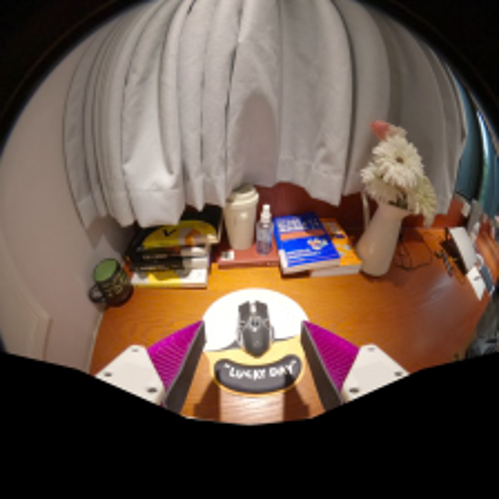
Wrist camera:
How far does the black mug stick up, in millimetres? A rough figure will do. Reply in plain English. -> I'd say 100 millimetres.
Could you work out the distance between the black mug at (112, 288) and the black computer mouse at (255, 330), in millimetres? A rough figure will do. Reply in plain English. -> 341 millimetres or so.
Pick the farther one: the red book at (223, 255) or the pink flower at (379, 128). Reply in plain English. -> The red book, by depth.
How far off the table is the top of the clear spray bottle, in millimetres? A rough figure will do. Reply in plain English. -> It reaches 153 millimetres.
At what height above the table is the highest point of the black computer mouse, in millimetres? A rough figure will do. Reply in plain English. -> Its top is 44 millimetres up.
